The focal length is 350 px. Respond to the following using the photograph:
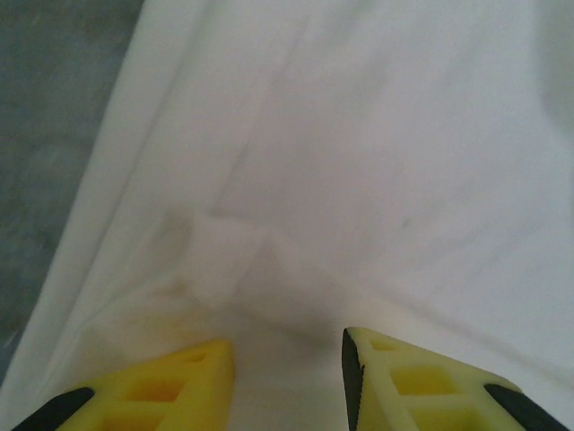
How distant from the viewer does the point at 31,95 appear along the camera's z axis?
0.079m

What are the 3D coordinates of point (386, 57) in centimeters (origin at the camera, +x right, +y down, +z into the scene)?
(2.9, -4.5, 9.9)

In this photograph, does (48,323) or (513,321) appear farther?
(513,321)

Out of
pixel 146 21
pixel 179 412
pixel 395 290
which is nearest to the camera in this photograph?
pixel 179 412

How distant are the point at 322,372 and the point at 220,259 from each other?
0.046 metres

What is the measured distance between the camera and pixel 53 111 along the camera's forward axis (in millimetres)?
80

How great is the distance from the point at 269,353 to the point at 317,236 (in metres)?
0.036

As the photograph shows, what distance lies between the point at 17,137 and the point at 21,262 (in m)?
0.029

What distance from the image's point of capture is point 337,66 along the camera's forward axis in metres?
0.096

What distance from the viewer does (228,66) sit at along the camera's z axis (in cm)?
8.9

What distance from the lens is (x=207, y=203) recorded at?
0.299 feet

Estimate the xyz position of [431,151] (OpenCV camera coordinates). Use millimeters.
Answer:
(45, -20, 106)

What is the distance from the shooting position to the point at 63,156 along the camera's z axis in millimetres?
82

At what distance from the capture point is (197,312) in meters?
0.094

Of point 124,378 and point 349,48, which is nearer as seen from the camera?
point 124,378

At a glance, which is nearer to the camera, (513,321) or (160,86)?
(160,86)

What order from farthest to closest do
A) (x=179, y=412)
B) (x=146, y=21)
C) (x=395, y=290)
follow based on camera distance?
1. (x=395, y=290)
2. (x=146, y=21)
3. (x=179, y=412)

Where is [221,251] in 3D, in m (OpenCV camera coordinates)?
(-0.016, 0.009, 0.093)

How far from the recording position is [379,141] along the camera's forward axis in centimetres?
10.1

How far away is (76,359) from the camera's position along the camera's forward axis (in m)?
0.087

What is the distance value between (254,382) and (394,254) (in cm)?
5.5

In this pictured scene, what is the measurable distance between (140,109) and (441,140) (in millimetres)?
85

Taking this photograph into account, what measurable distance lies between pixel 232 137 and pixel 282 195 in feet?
0.065
